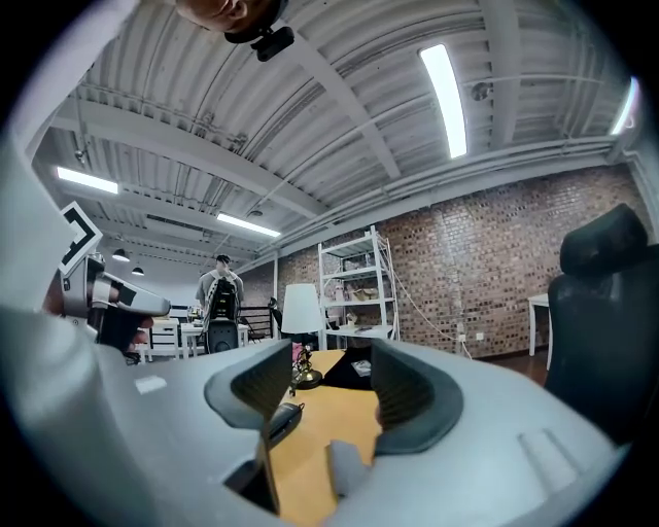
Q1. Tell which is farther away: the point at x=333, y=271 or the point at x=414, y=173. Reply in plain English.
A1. The point at x=333, y=271 is the farther one.

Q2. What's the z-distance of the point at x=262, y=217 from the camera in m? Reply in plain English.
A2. It's roughly 3.30 m from the lens.

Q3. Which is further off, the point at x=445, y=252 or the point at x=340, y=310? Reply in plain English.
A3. The point at x=340, y=310 is the farther one.

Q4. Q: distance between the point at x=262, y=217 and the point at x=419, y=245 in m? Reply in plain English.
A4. They're about 3.24 m apart.

